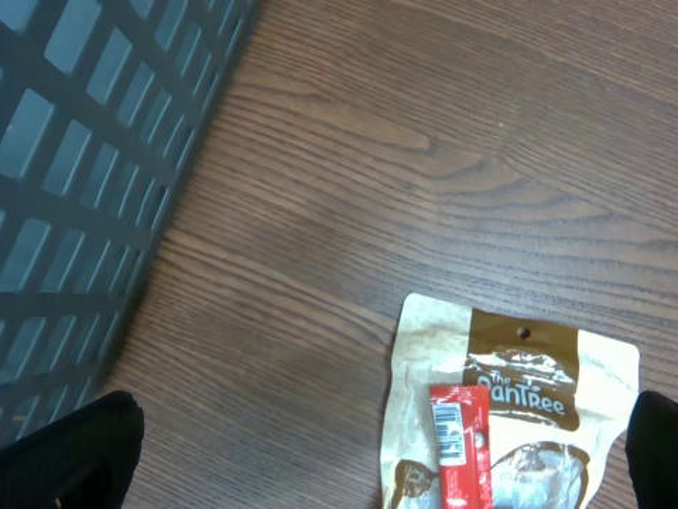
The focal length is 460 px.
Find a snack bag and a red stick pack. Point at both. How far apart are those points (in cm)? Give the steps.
Snack bag: pixel (560, 373), depth: about 27.7 cm
Red stick pack: pixel (458, 400), depth: about 26.1 cm
Difference across the image: about 6.5 cm
Depth difference = 27.7 - 26.1 = 1.6 cm
Total distance = sqrt(difference across the image^2 + depth difference^2) = sqrt(6.5^2 + 1.6^2) = 6.7 cm
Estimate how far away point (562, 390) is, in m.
0.274
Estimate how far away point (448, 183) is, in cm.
30.7
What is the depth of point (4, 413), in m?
0.184
